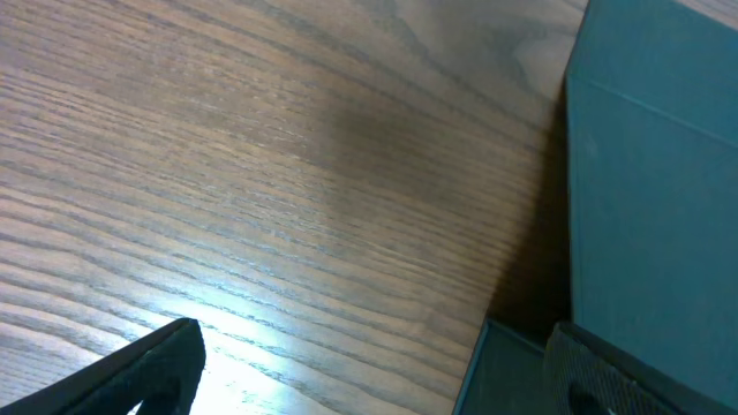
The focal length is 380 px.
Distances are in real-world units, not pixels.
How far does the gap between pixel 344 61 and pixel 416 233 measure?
0.366ft

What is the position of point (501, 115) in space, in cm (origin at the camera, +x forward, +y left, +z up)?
(23.5, -8.1, 5.8)

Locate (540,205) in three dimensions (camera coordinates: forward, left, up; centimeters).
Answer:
(23.8, -10.7, 0.1)

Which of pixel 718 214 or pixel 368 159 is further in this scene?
pixel 718 214

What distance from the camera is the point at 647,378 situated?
6.4 centimetres

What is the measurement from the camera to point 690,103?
254mm

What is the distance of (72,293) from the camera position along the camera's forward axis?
0.20 metres

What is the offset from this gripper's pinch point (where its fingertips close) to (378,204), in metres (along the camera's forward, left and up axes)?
(0.129, -0.005, 0.036)

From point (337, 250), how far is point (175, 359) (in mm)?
139

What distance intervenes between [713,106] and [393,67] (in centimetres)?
22.5

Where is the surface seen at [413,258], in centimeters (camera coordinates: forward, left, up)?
(22.7, -2.5, -3.1)

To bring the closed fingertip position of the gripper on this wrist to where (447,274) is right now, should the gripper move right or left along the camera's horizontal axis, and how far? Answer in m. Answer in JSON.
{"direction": "right", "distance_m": 0.047}

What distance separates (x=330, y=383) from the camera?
0.22m

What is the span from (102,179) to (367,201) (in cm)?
14.8

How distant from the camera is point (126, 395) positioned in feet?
0.22

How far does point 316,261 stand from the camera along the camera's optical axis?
8.62 inches

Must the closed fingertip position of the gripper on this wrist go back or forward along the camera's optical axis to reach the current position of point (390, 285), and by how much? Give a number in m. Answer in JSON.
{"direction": "forward", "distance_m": 0.129}

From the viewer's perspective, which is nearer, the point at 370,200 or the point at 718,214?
the point at 370,200

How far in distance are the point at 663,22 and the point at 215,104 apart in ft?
0.98

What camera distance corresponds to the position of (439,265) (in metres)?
0.23

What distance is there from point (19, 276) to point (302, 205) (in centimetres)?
15.4

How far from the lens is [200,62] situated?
0.21 m

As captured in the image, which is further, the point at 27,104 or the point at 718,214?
the point at 718,214

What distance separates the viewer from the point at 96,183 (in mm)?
204

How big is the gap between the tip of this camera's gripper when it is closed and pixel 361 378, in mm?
143
